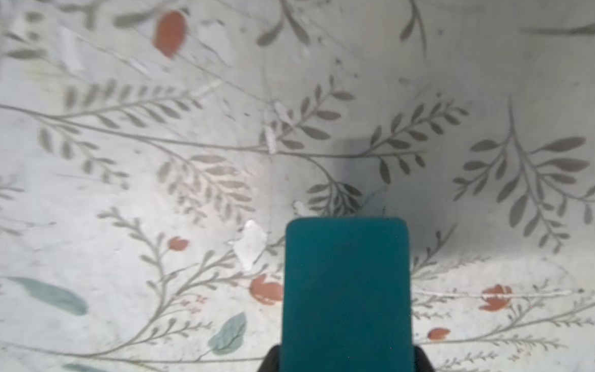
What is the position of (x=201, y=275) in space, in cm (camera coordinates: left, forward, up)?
(3.1, 12.3, -2.8)

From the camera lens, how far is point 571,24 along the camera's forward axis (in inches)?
2.90

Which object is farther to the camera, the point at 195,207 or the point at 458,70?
the point at 195,207

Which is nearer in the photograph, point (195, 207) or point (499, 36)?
point (499, 36)

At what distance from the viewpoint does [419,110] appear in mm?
88

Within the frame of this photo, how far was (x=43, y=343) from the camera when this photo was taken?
0.480 feet

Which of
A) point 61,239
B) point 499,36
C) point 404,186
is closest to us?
point 499,36

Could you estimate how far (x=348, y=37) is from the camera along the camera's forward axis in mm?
83

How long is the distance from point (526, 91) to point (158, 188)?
107 mm

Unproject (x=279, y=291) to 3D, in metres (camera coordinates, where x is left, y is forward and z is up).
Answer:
(0.005, 0.123, -0.034)

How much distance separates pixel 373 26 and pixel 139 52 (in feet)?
0.192

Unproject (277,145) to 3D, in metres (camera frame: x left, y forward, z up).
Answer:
(0.005, 0.098, 0.011)

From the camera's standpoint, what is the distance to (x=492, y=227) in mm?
102

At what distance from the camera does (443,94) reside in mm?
86

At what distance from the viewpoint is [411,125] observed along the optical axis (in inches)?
3.56

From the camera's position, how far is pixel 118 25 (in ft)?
0.292

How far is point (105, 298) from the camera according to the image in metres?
0.132

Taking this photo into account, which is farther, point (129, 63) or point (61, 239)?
point (61, 239)

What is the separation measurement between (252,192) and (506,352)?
0.375 feet

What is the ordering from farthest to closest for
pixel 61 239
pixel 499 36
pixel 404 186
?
pixel 61 239 → pixel 404 186 → pixel 499 36

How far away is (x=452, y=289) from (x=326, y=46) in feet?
0.286

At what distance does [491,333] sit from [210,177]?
0.114 meters

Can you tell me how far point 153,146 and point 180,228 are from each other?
0.026 metres
